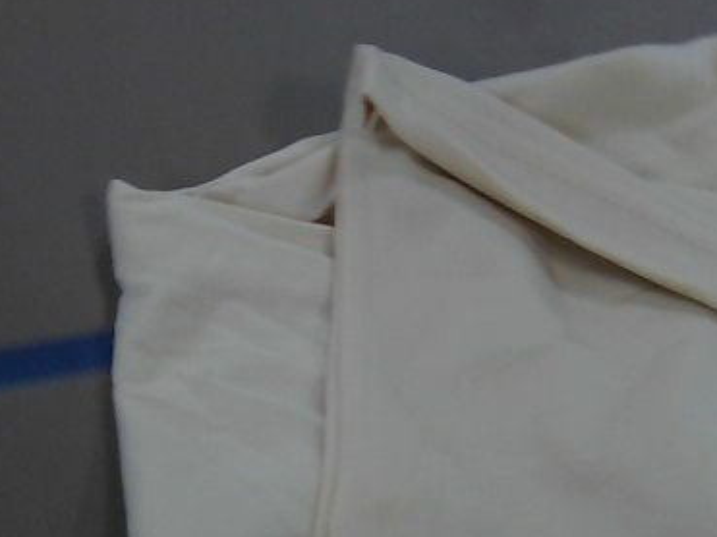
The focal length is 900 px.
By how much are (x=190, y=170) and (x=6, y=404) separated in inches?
3.28

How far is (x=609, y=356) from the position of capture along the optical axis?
0.233m

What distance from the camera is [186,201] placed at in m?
0.243

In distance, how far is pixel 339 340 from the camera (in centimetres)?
22.6

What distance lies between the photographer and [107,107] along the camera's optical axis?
0.878ft

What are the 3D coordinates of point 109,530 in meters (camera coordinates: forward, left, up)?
(0.207, 0.060, -0.063)

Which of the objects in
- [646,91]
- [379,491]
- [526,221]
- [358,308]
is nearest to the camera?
[379,491]

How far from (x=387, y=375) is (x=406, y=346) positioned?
0.010 metres

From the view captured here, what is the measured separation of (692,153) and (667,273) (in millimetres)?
44

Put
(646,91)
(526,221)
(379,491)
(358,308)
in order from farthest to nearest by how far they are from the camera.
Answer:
(646,91) → (526,221) → (358,308) → (379,491)

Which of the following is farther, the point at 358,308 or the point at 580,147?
the point at 580,147

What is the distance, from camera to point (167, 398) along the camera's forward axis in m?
0.212

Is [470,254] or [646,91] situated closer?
[470,254]

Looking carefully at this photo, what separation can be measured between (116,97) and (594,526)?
17.9 centimetres

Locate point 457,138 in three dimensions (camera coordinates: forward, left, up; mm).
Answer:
(255, -27, 36)

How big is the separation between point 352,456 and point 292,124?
10.7 centimetres

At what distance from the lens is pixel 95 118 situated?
0.265 meters

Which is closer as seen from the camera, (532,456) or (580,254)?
(532,456)

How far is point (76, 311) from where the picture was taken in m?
0.233

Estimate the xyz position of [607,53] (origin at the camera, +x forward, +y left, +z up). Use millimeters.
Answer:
(277, -73, 63)

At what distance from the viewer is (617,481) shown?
0.211m

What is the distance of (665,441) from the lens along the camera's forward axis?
21.7 centimetres

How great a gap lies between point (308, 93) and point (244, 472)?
123 millimetres
